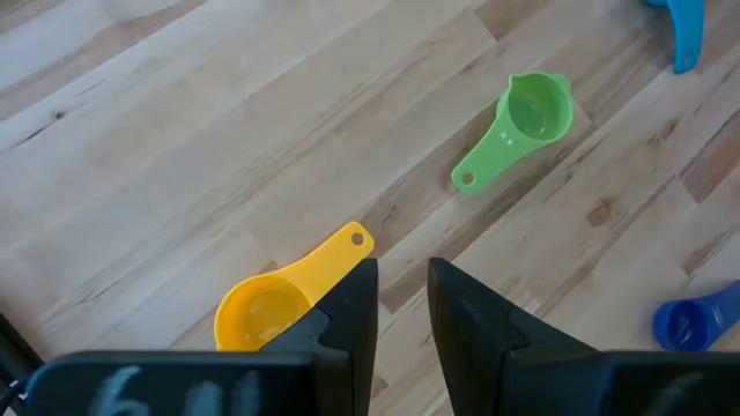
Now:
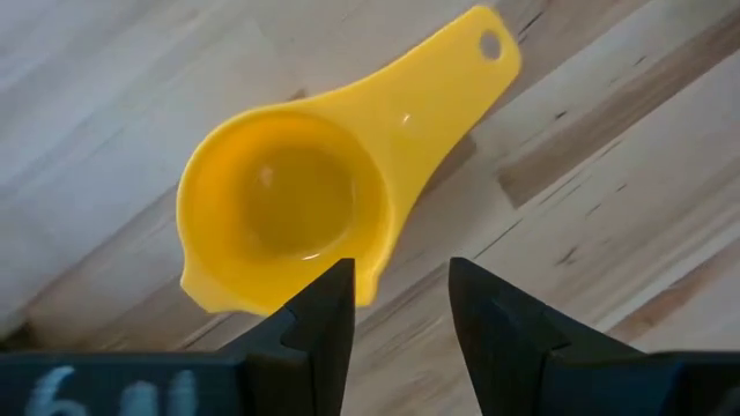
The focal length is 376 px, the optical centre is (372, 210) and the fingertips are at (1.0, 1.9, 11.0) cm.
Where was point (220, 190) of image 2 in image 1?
[234, 315]
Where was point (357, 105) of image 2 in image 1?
[297, 272]
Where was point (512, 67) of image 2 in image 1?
[369, 247]
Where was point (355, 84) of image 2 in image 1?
[295, 263]
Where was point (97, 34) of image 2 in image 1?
[176, 242]
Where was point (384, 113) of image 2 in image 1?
[308, 274]
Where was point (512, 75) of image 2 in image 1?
[369, 251]
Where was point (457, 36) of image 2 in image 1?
[341, 237]
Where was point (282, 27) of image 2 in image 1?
[263, 233]
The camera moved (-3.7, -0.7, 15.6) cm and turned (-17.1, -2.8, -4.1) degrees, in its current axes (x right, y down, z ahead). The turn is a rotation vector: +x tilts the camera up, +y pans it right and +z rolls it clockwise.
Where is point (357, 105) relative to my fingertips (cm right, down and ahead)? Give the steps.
Match in image 1: (297, 272)
Lens distortion: small
Without the rotation = (297, 272) rotated by (17.1, 2.8, 4.1) degrees = (316, 154)
Disparity in y = 154 - 105 = 49 px
Pixels from centre = 154 - 210 = -56 px
Depth = (focal length * move down - pixels from centre * move ahead) / disparity = (376 * (-0.7) - (-56) * 15.6) / 49 = (-263.2 - (-873.6)) / 49 = 610.4 / 49 = 12.5 cm
Right of the camera = (x - centre x) * depth / focal length = (357 - 372) * 12.5 / 376 = -0.5 cm
Down from the camera = (y - centre y) * depth / focal length = (105 - 210) * 12.5 / 376 = -3.5 cm
Offset = (right, down, depth) - fingertips = (-0.5, -3.5, 12.5) - (1.0, 1.9, 11.0) = (-1.5, -5.4, 1.5) cm
Between the fingers? no
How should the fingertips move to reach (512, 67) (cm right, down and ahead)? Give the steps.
Match in image 1: (369, 247)
Lens distortion: small
Without the rotation = (369, 247) rotated by (17.1, 2.8, 4.1) degrees = (389, 134)
Disparity in x = 389 - 512 = -123 px
Pixels from centre = 389 - 372 = 17 px
Depth = (focal length * move right - pixels from centre * move ahead) / disparity = (376 * (-3.7) - 17 * 15.6) / (-123) = (-1391.2 - 265.2) / (-123) = -1656.4 / (-123) = 13.5 cm
Right of the camera = (x - centre x) * depth / focal length = (512 - 372) * 13.5 / 376 = 5.0 cm
Down from the camera = (y - centre y) * depth / focal length = (67 - 210) * 13.5 / 376 = -5.1 cm
Offset = (right, down, depth) - fingertips = (5.0, -5.1, 13.5) - (1.0, 1.9, 11.0) = (4.0, -7.0, 2.5) cm
Between the fingers? no
